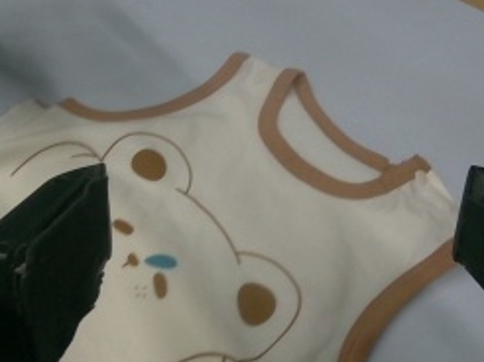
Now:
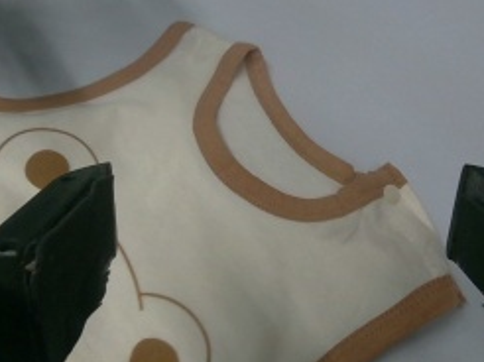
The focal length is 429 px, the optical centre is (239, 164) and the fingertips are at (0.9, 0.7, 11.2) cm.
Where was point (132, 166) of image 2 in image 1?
[215, 161]
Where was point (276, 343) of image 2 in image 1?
[347, 283]
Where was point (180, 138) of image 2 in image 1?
[249, 140]
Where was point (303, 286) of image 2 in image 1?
[361, 244]
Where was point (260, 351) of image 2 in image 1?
[337, 288]
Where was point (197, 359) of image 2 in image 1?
[290, 295]
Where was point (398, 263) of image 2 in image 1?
[431, 224]
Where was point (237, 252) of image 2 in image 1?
[306, 222]
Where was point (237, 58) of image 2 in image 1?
[287, 80]
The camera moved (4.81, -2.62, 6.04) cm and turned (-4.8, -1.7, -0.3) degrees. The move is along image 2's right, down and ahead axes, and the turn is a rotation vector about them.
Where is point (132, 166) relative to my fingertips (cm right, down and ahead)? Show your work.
In image 1: (215, 161)
Lens distortion: small
With the camera's turn undone = (215, 161) rotated by (4.8, 1.7, 0.3) degrees = (228, 125)
Disparity in x = 228 - 132 = 96 px
Pixels from centre = 228 - 239 = -11 px
Depth = (focal length * move right - pixels from centre * move ahead) / disparity = (429 * 4.81 - (-11) * 6.04) / 96 = (2063.49 - (-66.44)) / 96 = 2129.93 / 96 = 22.2 cm
Right of the camera = (x - centre x) * depth / focal length = (132 - 239) * 22.2 / 429 = -5.5 cm
Down from the camera = (y - centre y) * depth / focal length = (166 - 164) * 22.2 / 429 = 0.1 cm
From the fingertips = (right, down, depth) - fingertips = (-5.5, 0.1, 22.2) - (0.9, 0.7, 11.2) = (-6.4, -0.6, 11.0) cm
Between the fingers? no
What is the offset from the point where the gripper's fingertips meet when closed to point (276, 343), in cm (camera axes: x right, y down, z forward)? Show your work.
In image 1: (347, 283)
Lens distortion: small
With the camera's turn undone = (347, 283) rotated by (4.8, 1.7, 0.3) degrees = (358, 246)
Disparity in y = 246 - 343 = -97 px
Pixels from centre = 246 - 164 = 82 px
Depth = (focal length * move down - pixels from centre * move ahead) / disparity = (429 * (-2.62) - 82 * 6.04) / (-97) = (-1123.98 - 495.28) / (-97) = -1619.26 / (-97) = 16.7 cm
Right of the camera = (x - centre x) * depth / focal length = (276 - 239) * 16.7 / 429 = 1.4 cm
Down from the camera = (y - centre y) * depth / focal length = (343 - 164) * 16.7 / 429 = 7.0 cm
From the fingertips = (right, down, depth) - fingertips = (1.4, 7.0, 16.7) - (0.9, 0.7, 11.2) = (0.5, 6.3, 5.5) cm
Between the fingers? no
